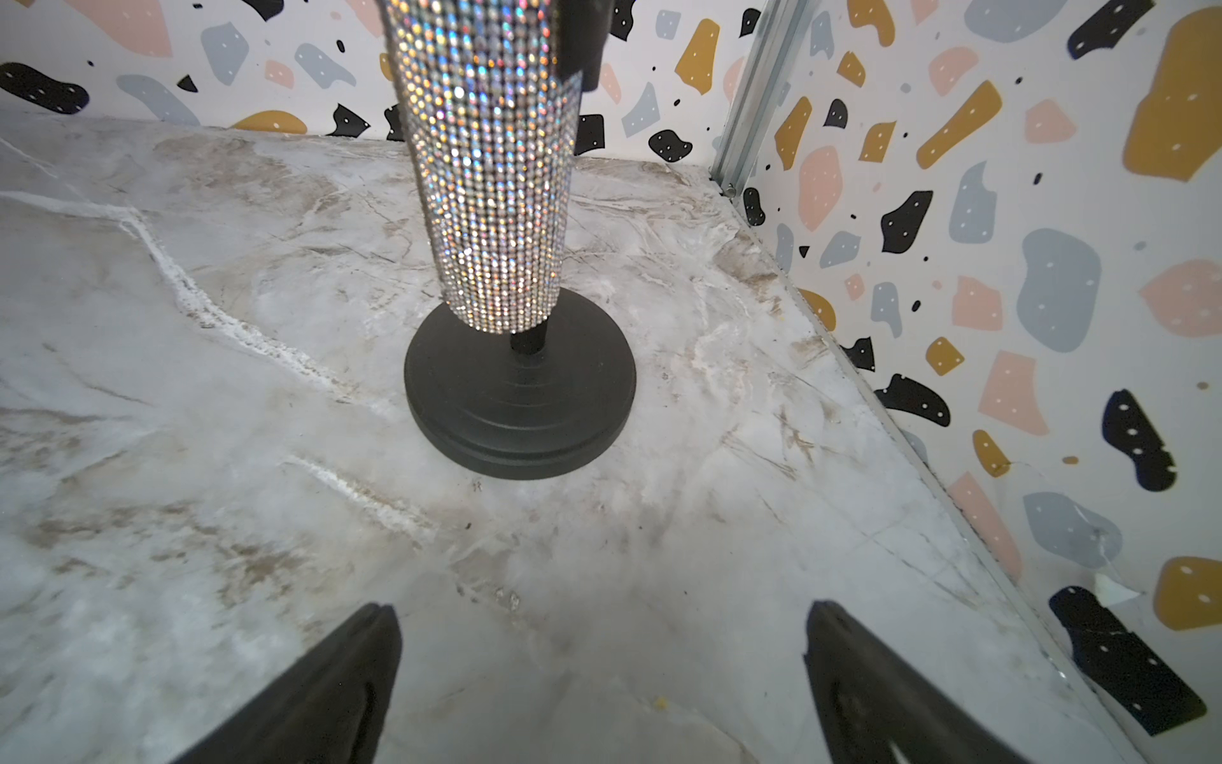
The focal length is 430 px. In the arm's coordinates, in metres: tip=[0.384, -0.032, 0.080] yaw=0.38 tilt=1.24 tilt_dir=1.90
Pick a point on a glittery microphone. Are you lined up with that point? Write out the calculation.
Glittery microphone: at (493, 165)
Spot straight below the gripper: (574, 690)
Error right in the picture ≈ -0.034 m
Error up in the picture ≈ 0.065 m
Picture right, in the arm's axes = (cos(yaw), sin(yaw)) = (cos(0.38), sin(0.38)) = (0.929, 0.371)
Picture up, in the arm's axes = (-sin(yaw), cos(yaw)) = (-0.371, 0.929)
Move = error right · picture right + error up · picture up = -0.034 · (0.929, 0.371) + 0.065 · (-0.371, 0.929) = (-0.056, 0.048) m
New position = tip + move = (0.384, -0.032) + (-0.056, 0.048) = (0.328, 0.016) m
Length of the move = √((-0.056)² + 0.048²) = 0.074 m
Lined up (within 0.02 m)? 0.074 ≥ 0.02, so no
